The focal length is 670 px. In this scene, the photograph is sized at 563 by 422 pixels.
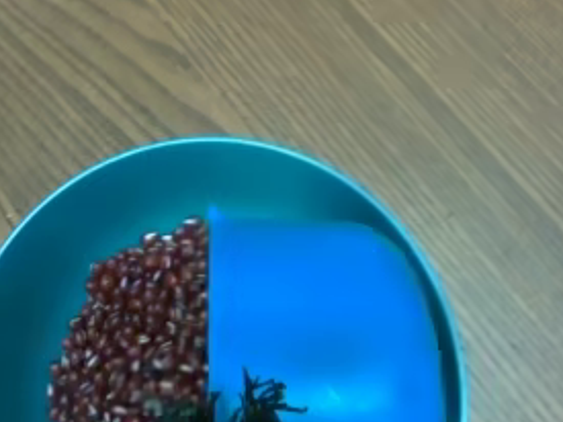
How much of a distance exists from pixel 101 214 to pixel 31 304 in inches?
1.67

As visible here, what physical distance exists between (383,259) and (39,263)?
12.5 centimetres

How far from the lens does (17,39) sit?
352mm

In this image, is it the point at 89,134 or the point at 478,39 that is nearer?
the point at 89,134

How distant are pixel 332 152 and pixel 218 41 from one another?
8.7 centimetres

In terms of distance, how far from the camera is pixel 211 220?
0.675ft

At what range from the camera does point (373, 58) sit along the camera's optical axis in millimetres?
357

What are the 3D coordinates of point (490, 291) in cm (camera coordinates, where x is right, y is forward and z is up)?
(10.0, 32.8, -3.9)

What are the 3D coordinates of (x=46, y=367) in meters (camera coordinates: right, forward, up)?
(-0.092, 0.256, -0.061)

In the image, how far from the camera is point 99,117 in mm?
343

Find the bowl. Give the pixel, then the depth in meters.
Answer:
(13, 363), 0.240 meters

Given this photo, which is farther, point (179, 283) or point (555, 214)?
point (555, 214)

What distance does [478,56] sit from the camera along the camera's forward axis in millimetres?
360

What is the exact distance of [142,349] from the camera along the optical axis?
0.857 feet

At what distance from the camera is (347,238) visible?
21.0 centimetres

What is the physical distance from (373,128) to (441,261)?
7.6cm

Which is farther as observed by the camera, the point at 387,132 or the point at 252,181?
the point at 387,132

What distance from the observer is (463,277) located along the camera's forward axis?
0.33 metres
